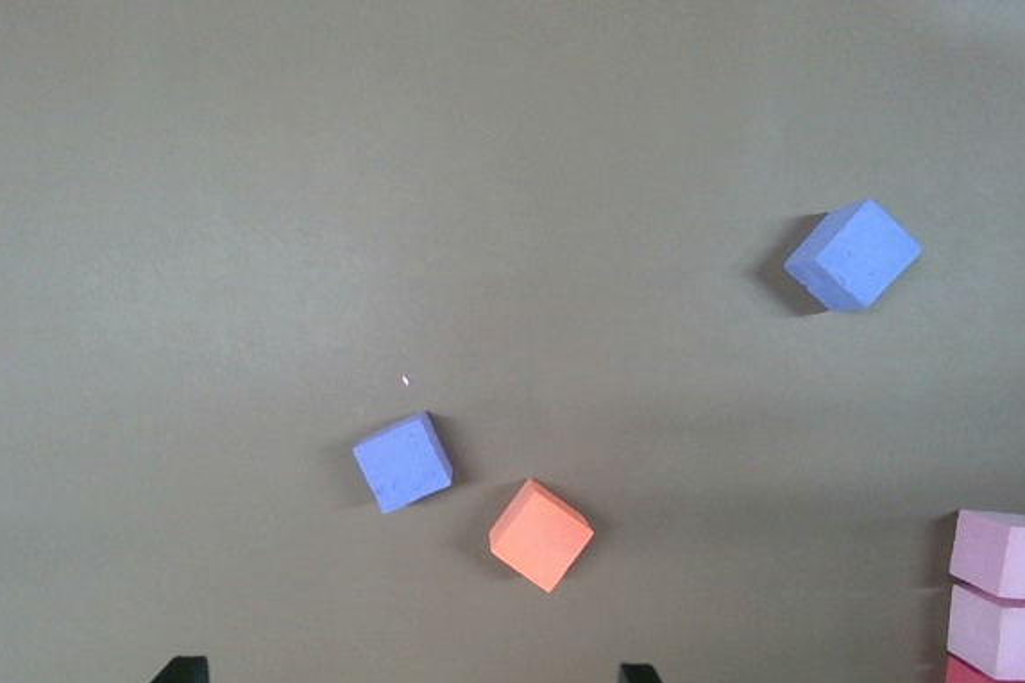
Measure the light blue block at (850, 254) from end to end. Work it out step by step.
Real size ~ 7.8 cm
Edges: (819, 223), (885, 289)
Size in pixels = sqrt((885 - 819)**2 + (289 - 223)**2) = 93 px
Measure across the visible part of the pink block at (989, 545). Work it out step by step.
Real size ~ 6.6 cm
Edges: (986, 591), (992, 512)
Size in pixels = sqrt((992 - 986)**2 + (591 - 512)**2) = 79 px
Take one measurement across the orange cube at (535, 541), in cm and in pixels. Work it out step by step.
Real size ~ 6.6 cm
Edges: (516, 568), (563, 503)
Size in pixels = sqrt((563 - 516)**2 + (568 - 503)**2) = 80 px
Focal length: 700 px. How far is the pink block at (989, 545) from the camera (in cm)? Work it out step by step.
Distance = focal length * real size / size in pixels = 700 * 6.6 / 79 = 58.5 cm
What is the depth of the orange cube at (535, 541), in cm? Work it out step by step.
Distance = focal length * real size / size in pixels = 700 * 6.6 / 80 = 57.8 cm
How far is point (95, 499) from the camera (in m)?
0.632
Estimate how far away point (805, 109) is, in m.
0.574
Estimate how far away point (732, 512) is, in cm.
61.8
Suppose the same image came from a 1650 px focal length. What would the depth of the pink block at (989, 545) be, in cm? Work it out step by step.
Distance = focal length * real size / size in pixels = 1650 * 6.6 / 79 = 137.8 cm
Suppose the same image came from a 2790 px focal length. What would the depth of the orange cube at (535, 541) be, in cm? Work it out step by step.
Distance = focal length * real size / size in pixels = 2790 * 6.6 / 80 = 230.2 cm
